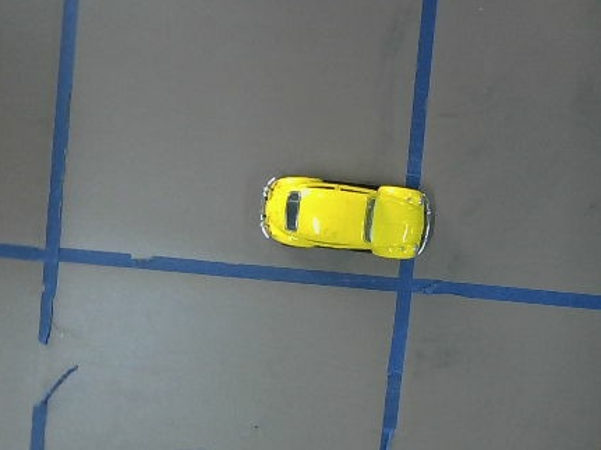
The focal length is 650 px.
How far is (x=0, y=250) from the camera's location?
469 mm

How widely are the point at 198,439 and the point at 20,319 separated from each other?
0.493 feet

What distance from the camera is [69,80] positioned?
0.46m

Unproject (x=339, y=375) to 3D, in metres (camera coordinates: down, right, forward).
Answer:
(0.106, 0.027, 0.454)

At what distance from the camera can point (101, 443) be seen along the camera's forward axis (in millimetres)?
470

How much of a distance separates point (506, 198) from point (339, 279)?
0.13 meters

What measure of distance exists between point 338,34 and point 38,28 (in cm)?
20.5

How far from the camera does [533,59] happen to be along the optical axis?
1.414 ft

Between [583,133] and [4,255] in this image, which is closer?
[583,133]

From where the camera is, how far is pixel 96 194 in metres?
0.46

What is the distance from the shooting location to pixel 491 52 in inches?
17.06

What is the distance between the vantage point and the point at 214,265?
45.7cm

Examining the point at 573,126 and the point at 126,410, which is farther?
the point at 126,410

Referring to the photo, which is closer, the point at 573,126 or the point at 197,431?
the point at 573,126

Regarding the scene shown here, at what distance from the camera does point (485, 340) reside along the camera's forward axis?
1.456 feet

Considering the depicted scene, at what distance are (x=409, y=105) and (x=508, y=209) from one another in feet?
0.33

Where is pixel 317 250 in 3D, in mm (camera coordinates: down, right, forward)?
(17, 12, 451)

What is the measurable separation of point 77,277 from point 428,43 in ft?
0.96

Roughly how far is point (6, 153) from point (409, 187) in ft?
0.91

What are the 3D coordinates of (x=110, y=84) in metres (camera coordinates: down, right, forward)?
(-0.096, -0.129, 0.456)

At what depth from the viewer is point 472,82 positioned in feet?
1.43
